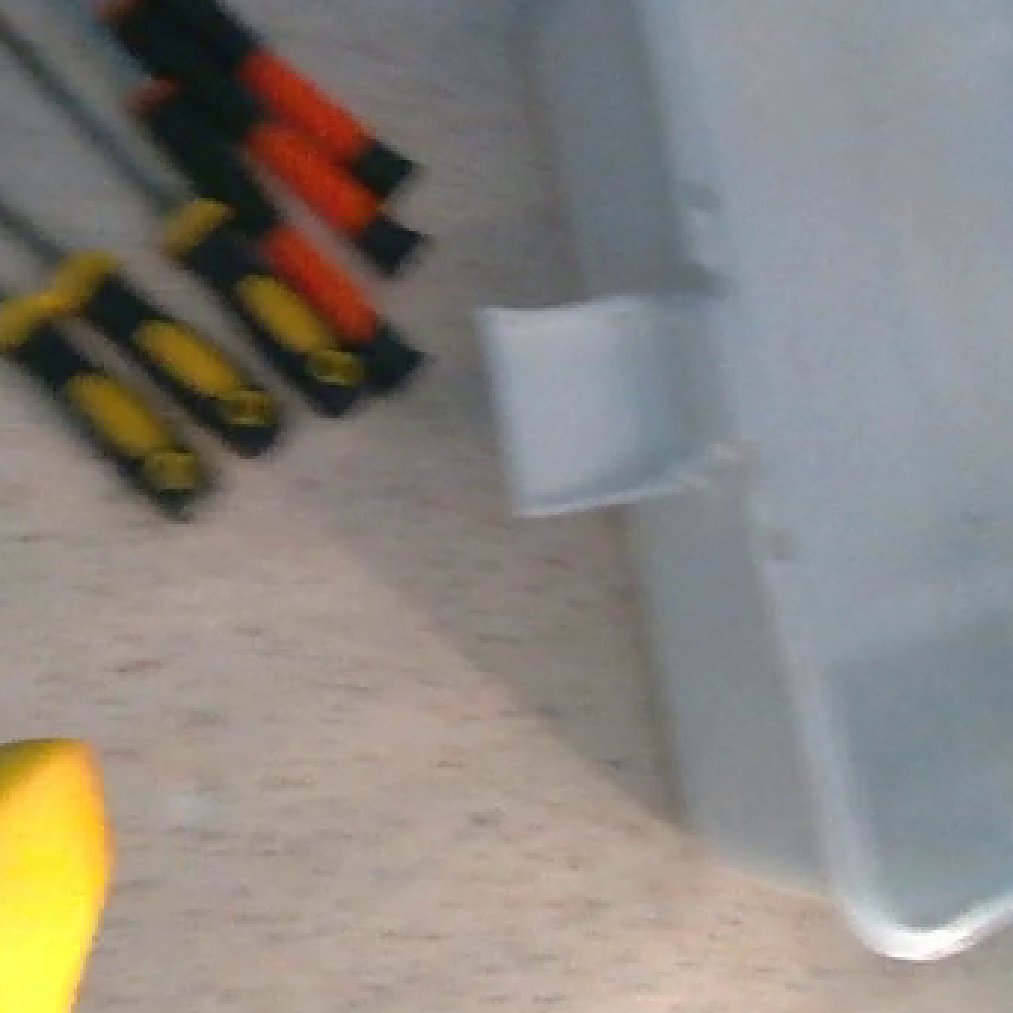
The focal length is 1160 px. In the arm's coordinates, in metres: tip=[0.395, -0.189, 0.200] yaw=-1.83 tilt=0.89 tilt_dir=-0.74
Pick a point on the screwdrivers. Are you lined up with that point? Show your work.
Screwdrivers: at (185, 241)
Where the gripper would land if lowered straight down: (150, 754)
Error right in the image: about -0.006 m, after correcting for the viewing angle (in raw pixels, the point is right of the landing spot)
Error up in the image: about 0.114 m
Image right, in the arm's axes = (cos(yaw), sin(yaw)) = (cos(-1.83), sin(-1.83)) = (-0.256, -0.967)
Image up, in the arm's axes = (-sin(yaw), cos(yaw)) = (0.967, -0.256)
Move = error right * image right + error up * image up = -0.006 * (-0.256, -0.967) + 0.114 * (0.967, -0.256) = (0.112, -0.023) m
New position = tip + move = (0.395, -0.189) + (0.112, -0.023) = (0.507, -0.212) m
Distance to move = sqrt(0.112^2 + (-0.023)^2) = 0.114 m
Lined up (within 0.02 m)? 0.114 >= 0.02, so no
